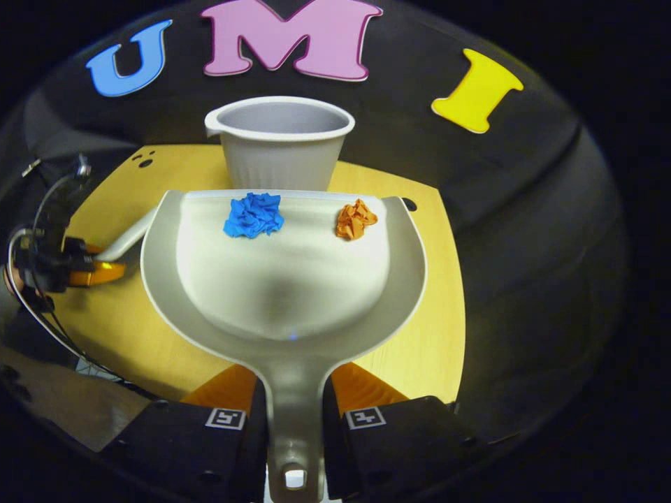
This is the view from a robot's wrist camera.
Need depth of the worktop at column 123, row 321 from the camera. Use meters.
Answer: 0.235 meters
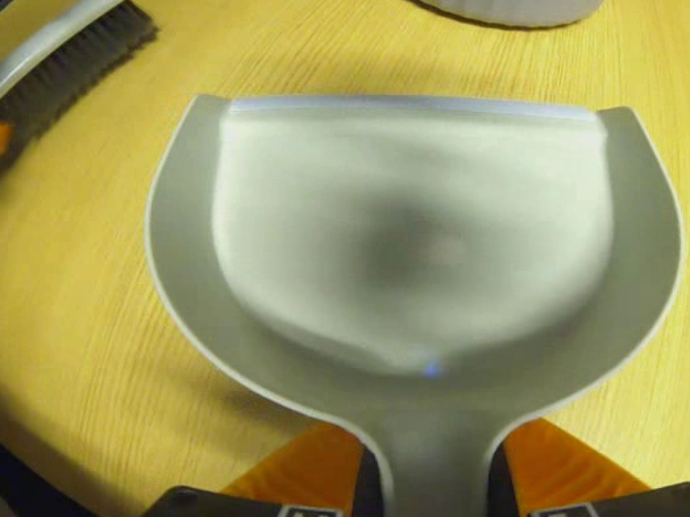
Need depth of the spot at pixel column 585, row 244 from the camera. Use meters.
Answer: 0.156 meters
